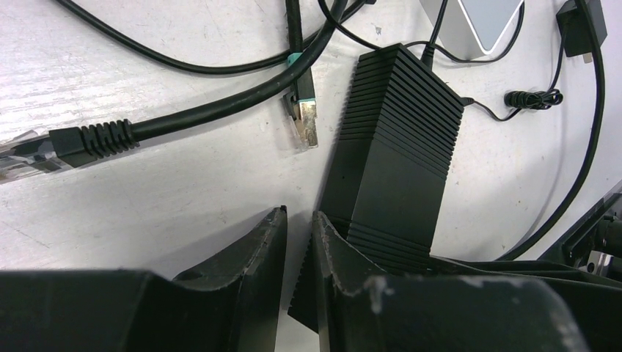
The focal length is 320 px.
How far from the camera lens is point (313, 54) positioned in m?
0.14

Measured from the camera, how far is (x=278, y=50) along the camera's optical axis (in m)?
0.15

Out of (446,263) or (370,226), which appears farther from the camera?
(446,263)

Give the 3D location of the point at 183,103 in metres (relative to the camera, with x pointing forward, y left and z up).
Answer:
(0.127, 0.051, 0.031)

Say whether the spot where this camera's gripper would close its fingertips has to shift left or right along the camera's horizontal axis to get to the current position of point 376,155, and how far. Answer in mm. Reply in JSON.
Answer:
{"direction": "right", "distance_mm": 37}

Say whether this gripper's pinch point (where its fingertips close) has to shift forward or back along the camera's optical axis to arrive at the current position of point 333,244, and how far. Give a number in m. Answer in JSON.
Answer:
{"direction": "back", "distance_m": 0.051}

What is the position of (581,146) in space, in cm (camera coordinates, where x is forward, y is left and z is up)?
(36.1, -31.4, 3.9)

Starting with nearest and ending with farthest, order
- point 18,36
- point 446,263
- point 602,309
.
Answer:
point 18,36
point 602,309
point 446,263

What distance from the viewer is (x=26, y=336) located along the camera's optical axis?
30mm

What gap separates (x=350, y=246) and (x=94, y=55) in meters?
0.11

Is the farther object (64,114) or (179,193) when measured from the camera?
(179,193)

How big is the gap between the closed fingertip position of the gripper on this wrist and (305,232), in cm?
1.5

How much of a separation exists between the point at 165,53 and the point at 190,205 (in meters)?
0.06

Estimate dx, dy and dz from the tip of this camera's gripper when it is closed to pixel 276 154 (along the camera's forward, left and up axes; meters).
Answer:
(0.001, 0.010, 0.029)

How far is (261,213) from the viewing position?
14.7cm

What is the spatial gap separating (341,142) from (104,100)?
0.10m

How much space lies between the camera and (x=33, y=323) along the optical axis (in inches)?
1.21

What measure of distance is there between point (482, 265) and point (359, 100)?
13.2 centimetres

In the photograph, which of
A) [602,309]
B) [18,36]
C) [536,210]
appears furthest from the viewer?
[536,210]

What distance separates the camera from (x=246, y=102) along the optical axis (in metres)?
0.12

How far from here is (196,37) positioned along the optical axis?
129 millimetres

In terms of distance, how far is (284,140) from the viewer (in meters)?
0.15

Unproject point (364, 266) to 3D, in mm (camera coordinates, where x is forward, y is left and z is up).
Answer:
(83, -14, -23)

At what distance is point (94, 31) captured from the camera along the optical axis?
111 millimetres

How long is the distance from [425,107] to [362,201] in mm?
62

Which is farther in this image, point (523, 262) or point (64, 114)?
point (523, 262)

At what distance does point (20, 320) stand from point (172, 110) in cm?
10.6
